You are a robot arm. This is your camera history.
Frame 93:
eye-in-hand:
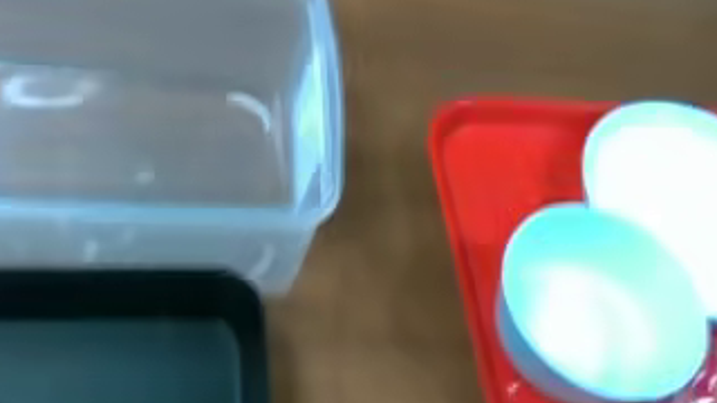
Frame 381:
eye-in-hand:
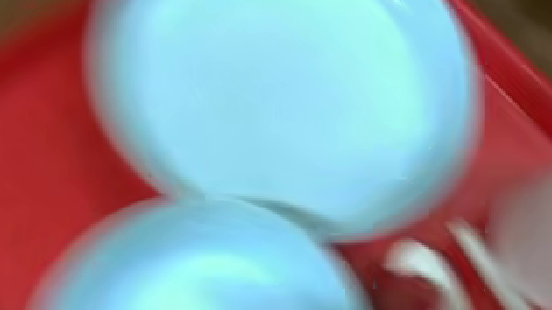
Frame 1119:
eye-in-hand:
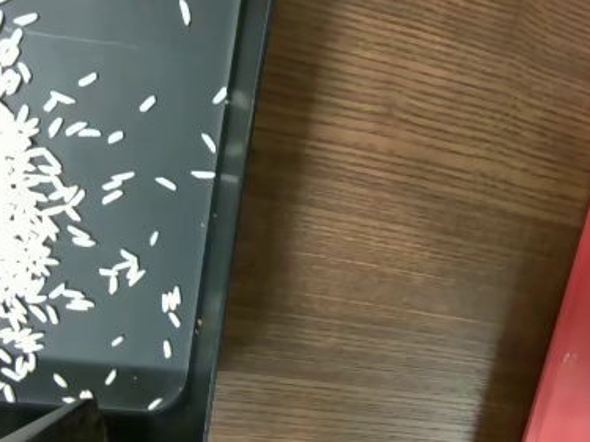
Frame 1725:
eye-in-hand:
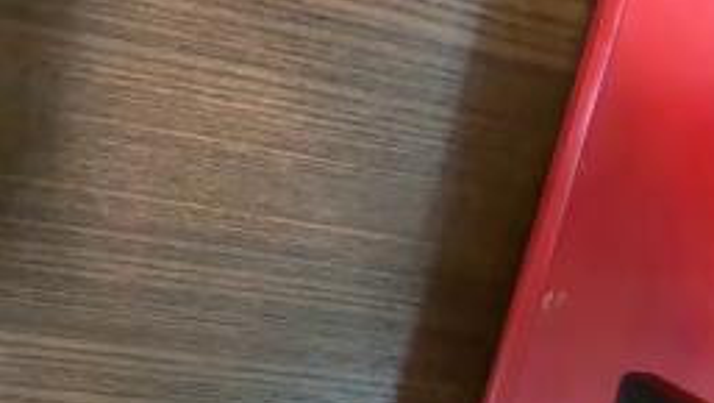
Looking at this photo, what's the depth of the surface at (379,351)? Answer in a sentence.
The camera sees the surface at (379,351) at a depth of 0.219 metres.
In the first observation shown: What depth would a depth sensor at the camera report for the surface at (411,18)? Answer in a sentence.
The camera sees the surface at (411,18) at a depth of 0.569 metres.
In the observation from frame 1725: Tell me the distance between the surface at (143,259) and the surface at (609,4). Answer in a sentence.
The direct distance between the surface at (143,259) and the surface at (609,4) works out to 0.115 metres.
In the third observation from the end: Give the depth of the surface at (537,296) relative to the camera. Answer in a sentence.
The distance between the lens and the surface at (537,296) is 0.267 metres.
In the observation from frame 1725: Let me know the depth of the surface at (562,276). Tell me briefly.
The surface at (562,276) sits 0.227 metres from the camera.
